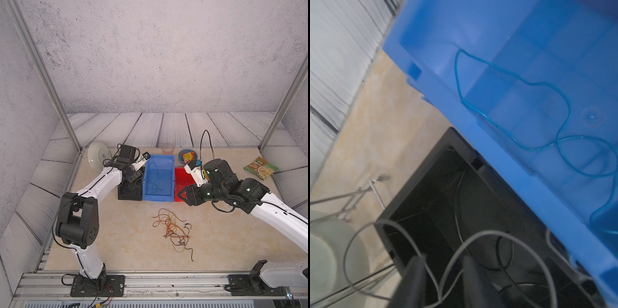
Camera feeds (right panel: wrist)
Looking at the image, how far left or right of the fingertips is the black bin at x=427, y=186? Give it in inches. 0.5in to the left
How far does the black bin at x=427, y=186 lie from the point of view of this shot? Give it in inches. 6.6in
